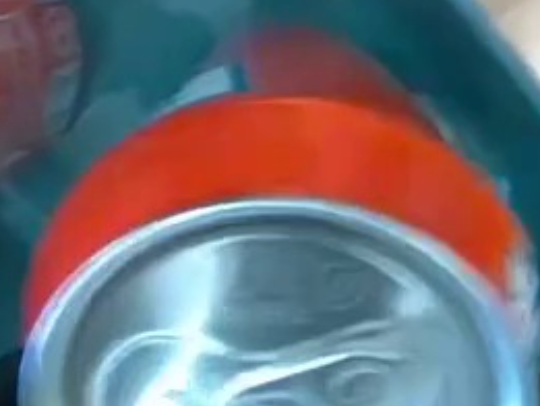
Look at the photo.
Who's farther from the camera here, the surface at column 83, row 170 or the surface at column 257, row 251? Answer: surface at column 83, row 170
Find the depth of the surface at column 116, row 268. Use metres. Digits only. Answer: 0.071
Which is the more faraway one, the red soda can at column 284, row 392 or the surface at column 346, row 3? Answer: surface at column 346, row 3
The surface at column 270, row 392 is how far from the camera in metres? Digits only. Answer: 0.075
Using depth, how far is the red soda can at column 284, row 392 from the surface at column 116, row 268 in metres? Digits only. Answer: 0.024
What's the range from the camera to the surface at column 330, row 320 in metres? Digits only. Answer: 0.074
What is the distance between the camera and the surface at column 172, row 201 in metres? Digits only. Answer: 0.071
